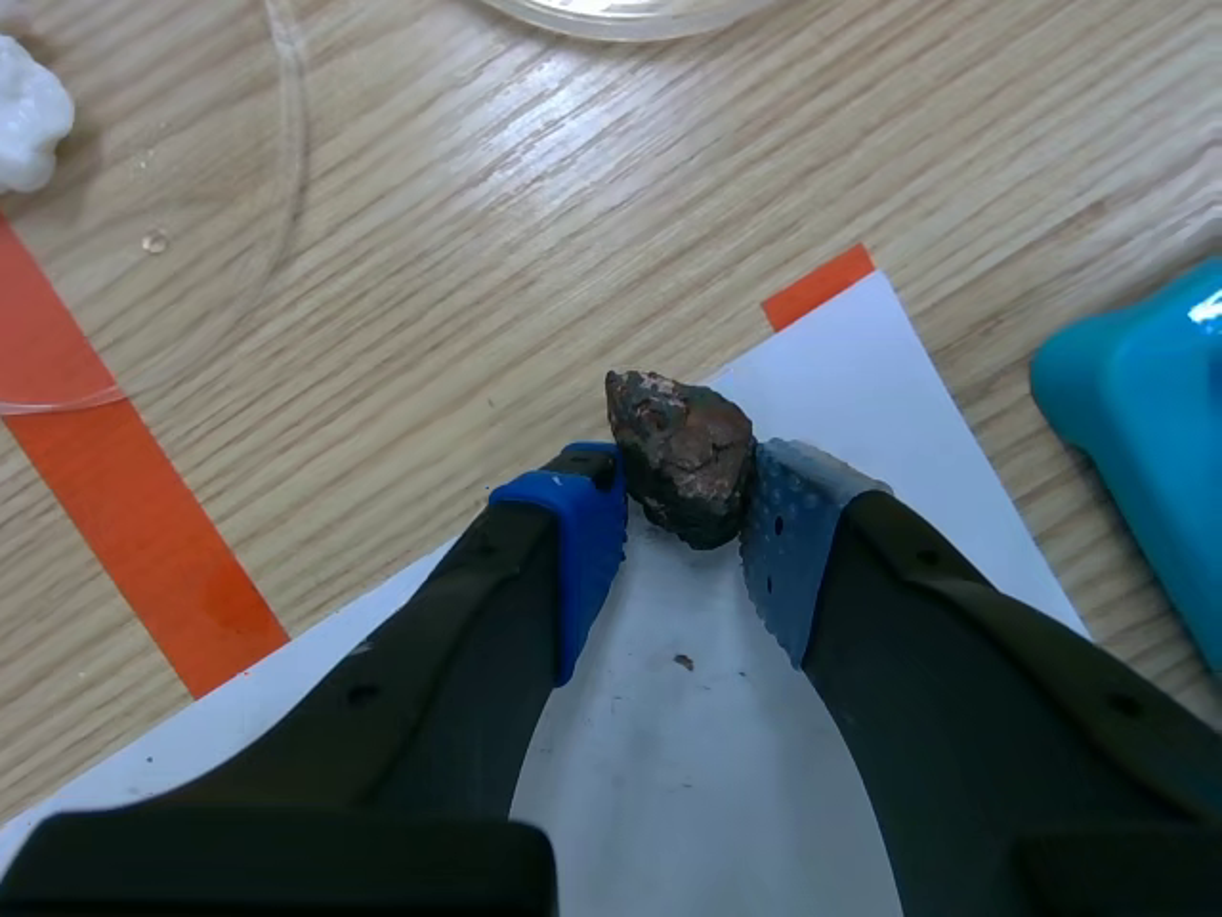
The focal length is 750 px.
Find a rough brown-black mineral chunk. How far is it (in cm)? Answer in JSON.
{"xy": [684, 440], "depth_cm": 12.8}
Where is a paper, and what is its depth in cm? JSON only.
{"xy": [701, 791], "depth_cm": 12.8}
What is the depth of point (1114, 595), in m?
0.126
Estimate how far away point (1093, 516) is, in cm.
12.5
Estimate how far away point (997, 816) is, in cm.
8.1
